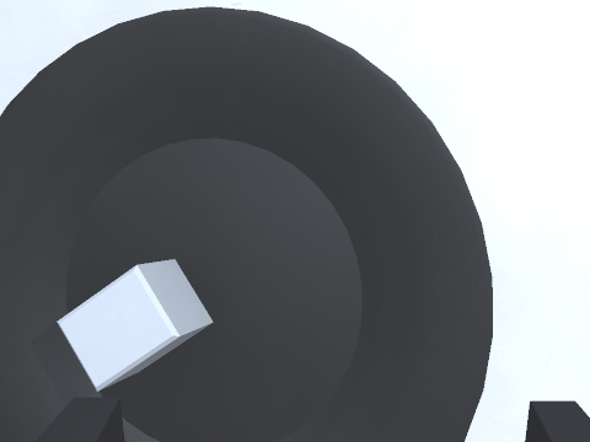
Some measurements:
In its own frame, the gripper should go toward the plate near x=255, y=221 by 0.027 m to the left and 0.003 m up.
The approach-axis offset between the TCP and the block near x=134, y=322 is 0.089 m.
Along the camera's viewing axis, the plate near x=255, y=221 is 0.232 m out.
